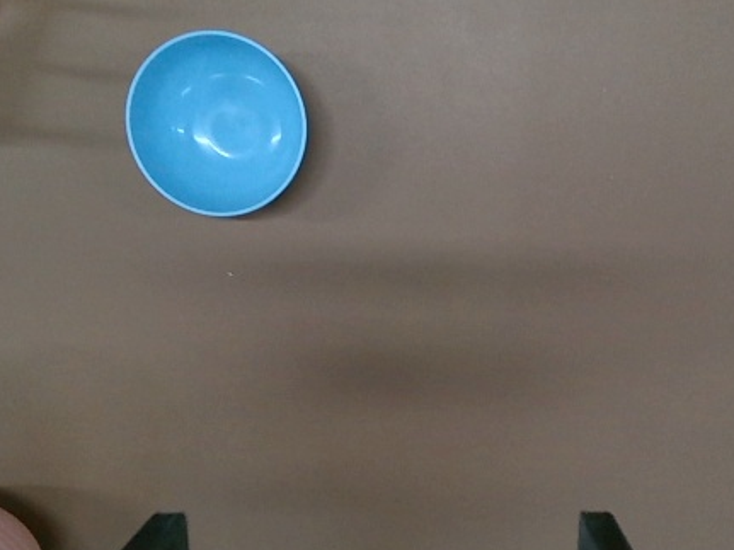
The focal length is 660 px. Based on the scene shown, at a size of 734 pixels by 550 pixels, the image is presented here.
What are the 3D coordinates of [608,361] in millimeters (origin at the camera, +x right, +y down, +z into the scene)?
(211, 76, 559)

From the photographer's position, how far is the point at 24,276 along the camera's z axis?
60.2 centimetres

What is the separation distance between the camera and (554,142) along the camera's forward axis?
528 mm

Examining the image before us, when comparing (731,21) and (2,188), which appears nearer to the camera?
(731,21)

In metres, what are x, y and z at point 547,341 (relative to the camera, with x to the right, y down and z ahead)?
(0.157, 0.058, 0.561)

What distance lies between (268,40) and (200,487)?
1.320 ft

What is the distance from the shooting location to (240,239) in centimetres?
57.4

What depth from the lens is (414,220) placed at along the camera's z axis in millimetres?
554

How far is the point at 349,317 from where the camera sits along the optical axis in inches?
22.70

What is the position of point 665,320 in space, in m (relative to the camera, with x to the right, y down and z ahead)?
(0.256, 0.040, 0.546)

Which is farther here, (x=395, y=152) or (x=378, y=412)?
(x=378, y=412)

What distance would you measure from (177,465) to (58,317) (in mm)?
170

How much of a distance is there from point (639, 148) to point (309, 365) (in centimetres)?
33.5

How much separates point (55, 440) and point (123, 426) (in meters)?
0.067

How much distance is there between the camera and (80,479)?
25.13 inches

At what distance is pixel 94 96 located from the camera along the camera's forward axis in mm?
563

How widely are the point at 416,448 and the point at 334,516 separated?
103 millimetres

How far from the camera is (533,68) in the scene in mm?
518

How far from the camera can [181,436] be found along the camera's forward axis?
617mm

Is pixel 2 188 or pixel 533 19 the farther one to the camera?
pixel 2 188

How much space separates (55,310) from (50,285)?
0.076 ft
